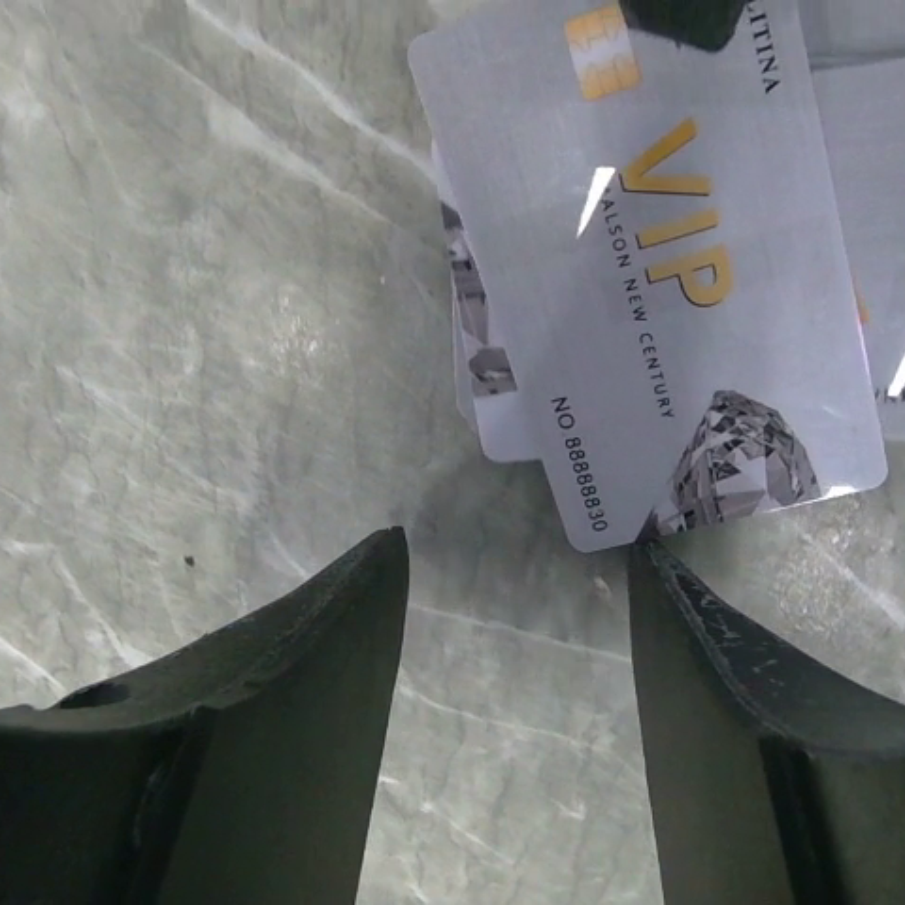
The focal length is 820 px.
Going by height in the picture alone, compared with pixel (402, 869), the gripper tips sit higher.
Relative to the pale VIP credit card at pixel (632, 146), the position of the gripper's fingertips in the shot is lower.
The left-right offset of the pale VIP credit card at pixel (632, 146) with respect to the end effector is 0.7 inches right.
